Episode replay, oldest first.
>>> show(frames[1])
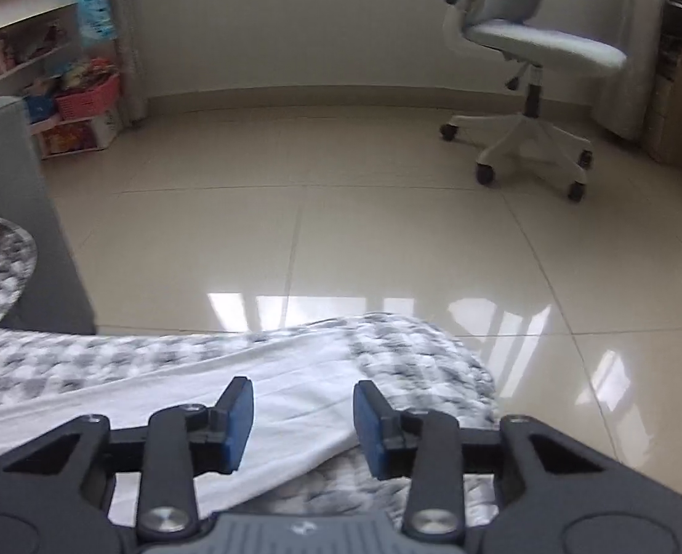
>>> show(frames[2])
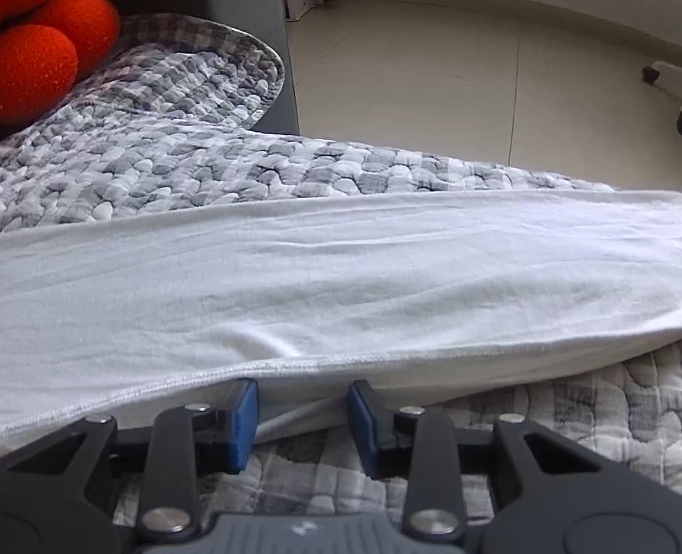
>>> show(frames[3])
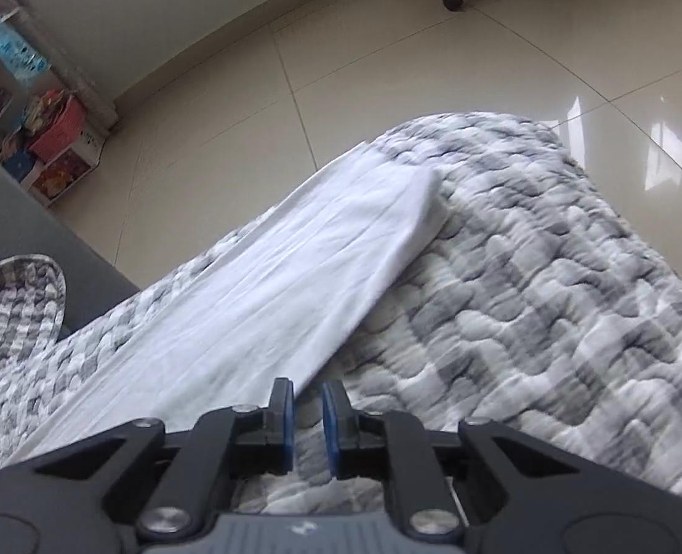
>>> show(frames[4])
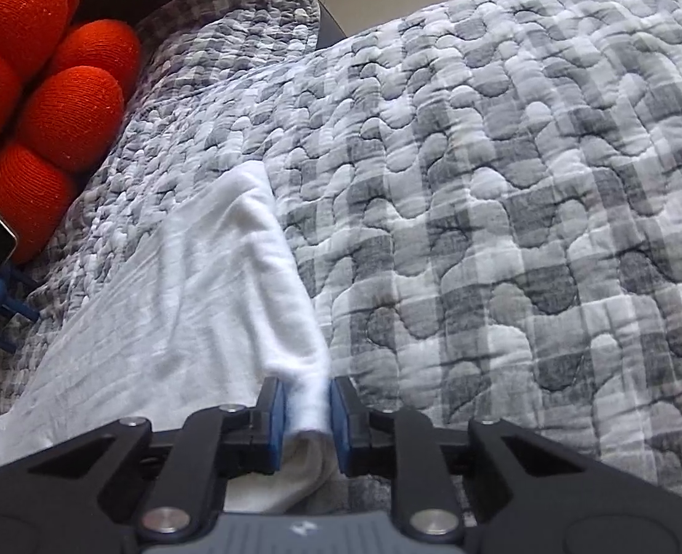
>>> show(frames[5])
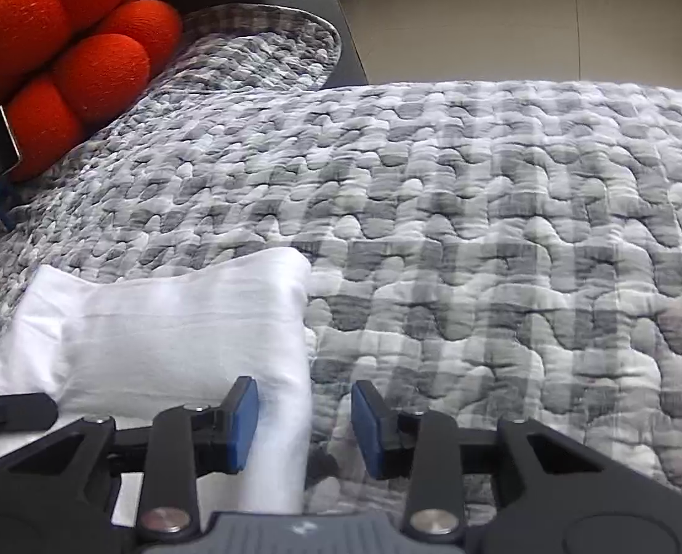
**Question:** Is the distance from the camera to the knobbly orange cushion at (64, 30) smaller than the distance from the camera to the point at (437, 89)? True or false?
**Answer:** False.

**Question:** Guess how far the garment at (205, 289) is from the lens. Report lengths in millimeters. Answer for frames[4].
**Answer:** Around 216 millimeters.

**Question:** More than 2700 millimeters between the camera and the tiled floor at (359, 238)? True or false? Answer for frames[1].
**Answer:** False.

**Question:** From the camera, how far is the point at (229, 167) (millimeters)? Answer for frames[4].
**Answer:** Around 264 millimeters.

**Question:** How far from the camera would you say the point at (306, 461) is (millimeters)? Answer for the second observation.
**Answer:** Around 156 millimeters.

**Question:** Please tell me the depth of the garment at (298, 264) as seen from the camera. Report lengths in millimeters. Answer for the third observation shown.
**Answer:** Around 230 millimeters.

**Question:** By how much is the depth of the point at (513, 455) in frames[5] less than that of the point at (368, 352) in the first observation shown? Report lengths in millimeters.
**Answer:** 247 millimeters.

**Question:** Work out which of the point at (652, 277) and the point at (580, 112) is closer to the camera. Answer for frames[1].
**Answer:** The point at (652, 277).

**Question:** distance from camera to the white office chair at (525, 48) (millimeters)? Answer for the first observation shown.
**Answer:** Around 1117 millimeters.

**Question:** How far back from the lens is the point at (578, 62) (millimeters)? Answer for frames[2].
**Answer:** Around 1313 millimeters.

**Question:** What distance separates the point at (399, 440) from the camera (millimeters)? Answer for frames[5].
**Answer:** Around 96 millimeters.

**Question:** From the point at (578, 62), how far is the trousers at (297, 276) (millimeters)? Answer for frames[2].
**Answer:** Around 1586 millimeters.

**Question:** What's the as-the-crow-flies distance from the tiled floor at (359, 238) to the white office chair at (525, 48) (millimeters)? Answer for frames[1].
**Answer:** Around 740 millimeters.

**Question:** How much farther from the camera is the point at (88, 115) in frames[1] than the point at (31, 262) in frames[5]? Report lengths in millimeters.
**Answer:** 1205 millimeters.

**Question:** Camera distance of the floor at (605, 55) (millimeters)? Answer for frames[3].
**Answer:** Around 807 millimeters.

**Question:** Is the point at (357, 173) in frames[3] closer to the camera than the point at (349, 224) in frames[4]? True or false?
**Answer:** False.

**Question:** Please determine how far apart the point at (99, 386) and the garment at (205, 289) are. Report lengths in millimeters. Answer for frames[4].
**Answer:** Around 92 millimeters.

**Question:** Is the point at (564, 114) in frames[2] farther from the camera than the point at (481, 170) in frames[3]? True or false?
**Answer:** True.

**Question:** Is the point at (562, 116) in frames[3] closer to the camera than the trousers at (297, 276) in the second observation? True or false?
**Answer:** False.

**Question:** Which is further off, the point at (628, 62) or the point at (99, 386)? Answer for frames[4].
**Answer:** The point at (99, 386).

